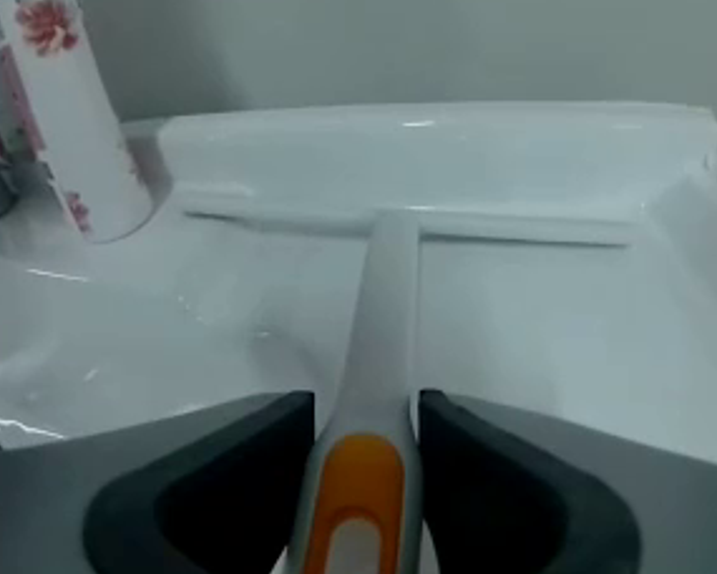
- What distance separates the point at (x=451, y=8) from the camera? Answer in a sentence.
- The distance between the lens and the point at (x=451, y=8) is 0.259 meters.
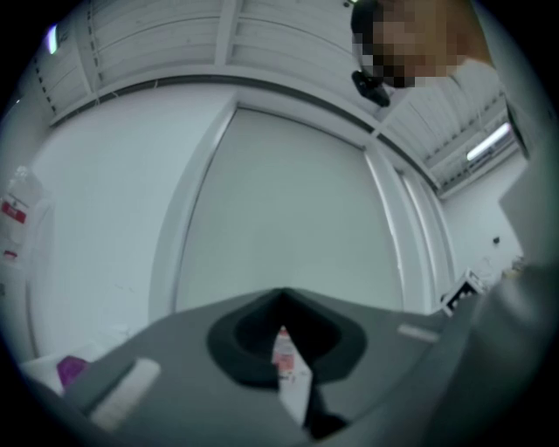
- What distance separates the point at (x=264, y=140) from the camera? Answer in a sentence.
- The distance between the lens and the point at (x=264, y=140) is 0.875 meters.
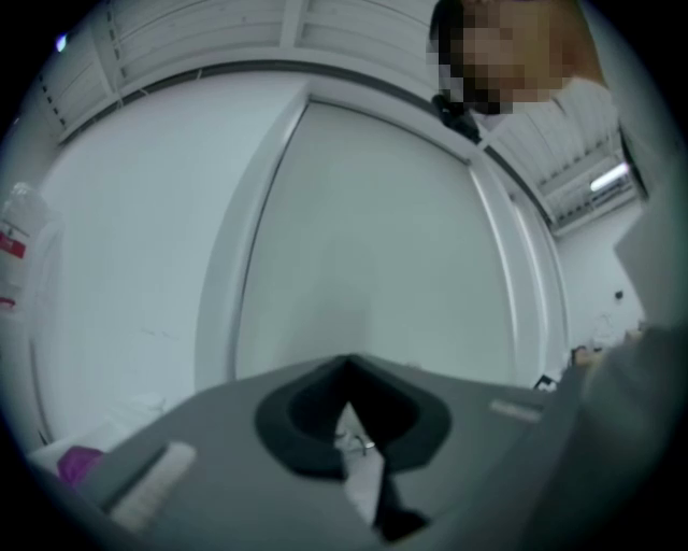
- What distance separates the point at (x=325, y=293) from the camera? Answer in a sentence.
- The distance between the lens and the point at (x=325, y=293) is 0.487 meters.
